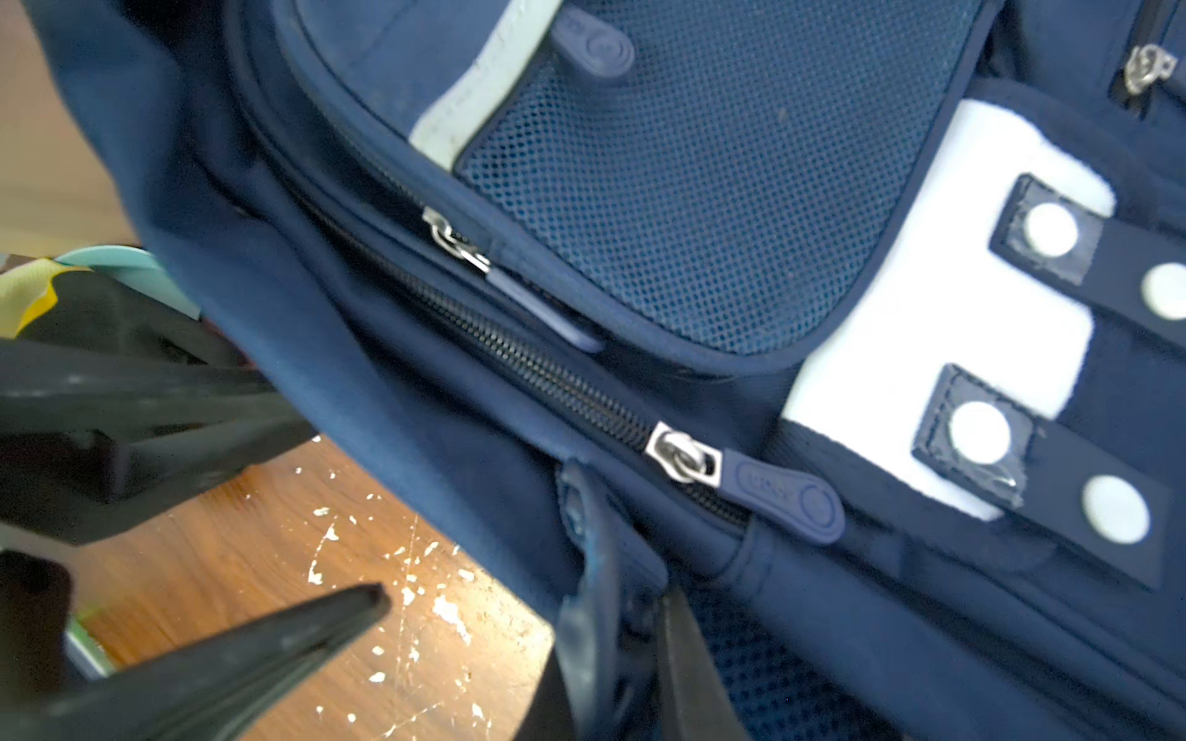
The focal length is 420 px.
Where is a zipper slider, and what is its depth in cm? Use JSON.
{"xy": [792, 498], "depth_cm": 10.7}
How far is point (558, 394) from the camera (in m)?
0.111
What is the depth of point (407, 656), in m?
0.229
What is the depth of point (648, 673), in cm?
6.9
